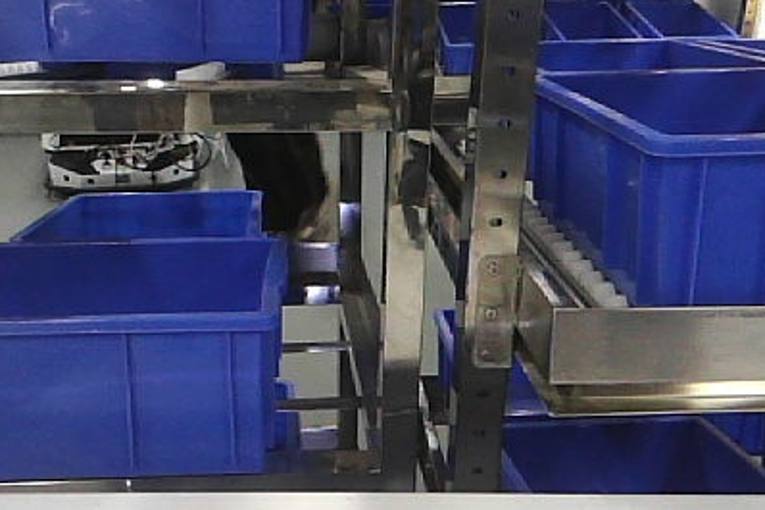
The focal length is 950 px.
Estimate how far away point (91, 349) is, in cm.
91.9
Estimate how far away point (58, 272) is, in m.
1.239
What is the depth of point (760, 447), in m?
1.638
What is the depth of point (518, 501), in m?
0.850
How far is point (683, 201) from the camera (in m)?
0.800
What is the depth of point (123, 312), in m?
1.221
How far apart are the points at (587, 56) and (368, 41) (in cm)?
43.4
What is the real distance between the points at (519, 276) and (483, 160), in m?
0.123
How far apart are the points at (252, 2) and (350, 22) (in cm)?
33.9
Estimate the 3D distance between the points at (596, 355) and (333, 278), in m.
0.912
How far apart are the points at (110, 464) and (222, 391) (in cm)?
13.7
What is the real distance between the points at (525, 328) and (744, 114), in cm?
50.4
